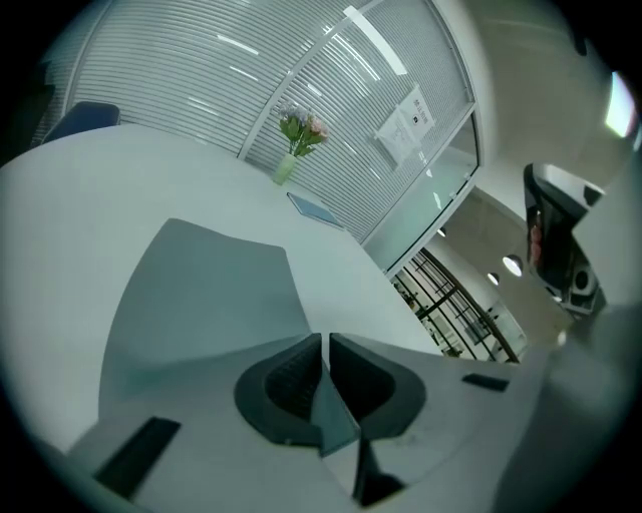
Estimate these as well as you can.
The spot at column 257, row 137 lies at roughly 21.2 in from the camera.
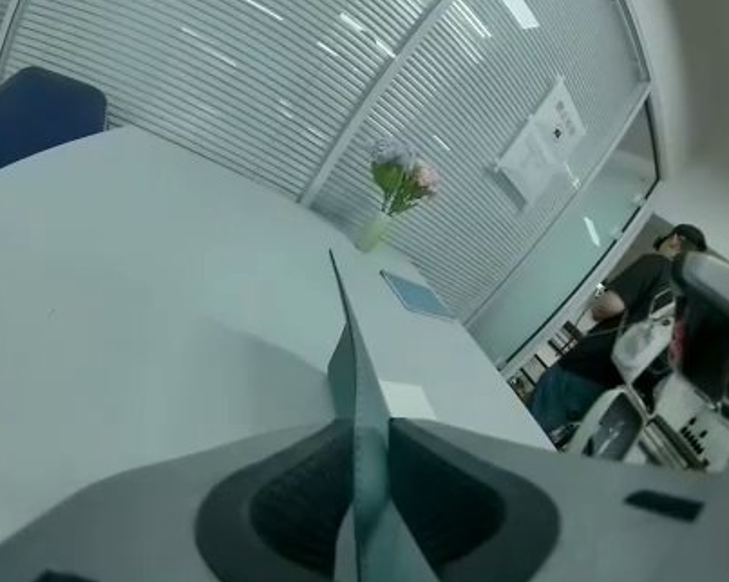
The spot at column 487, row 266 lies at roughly 48.0 in from the camera.
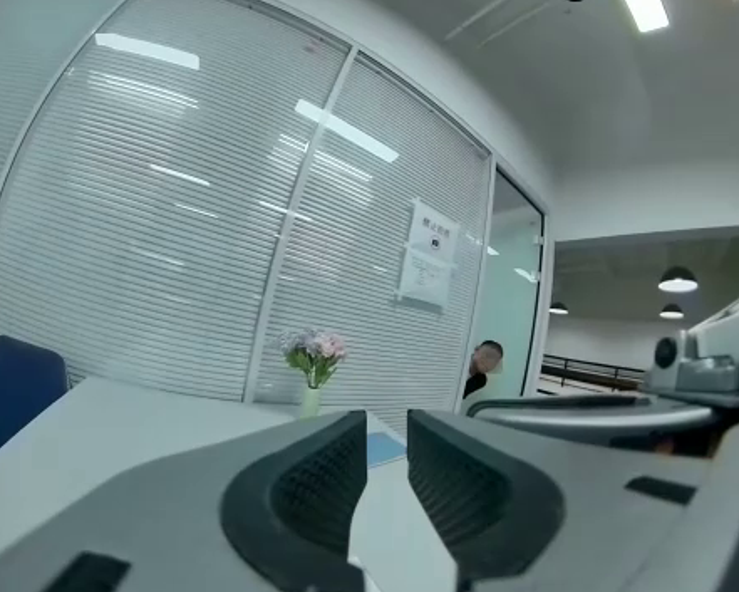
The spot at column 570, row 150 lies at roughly 73.3 in from the camera.
